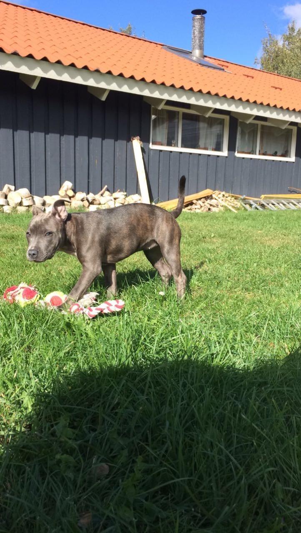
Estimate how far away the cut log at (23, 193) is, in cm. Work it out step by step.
Edges: (16, 192), (29, 192)
Real size ≈ 31.0 cm
Size in the image = 29 - 16 = 13 px
Focal length ≈ 410 px
Distance from the camera = focal length · real size / size in the image = 410 · 31.0 / 13 = 977.7 cm
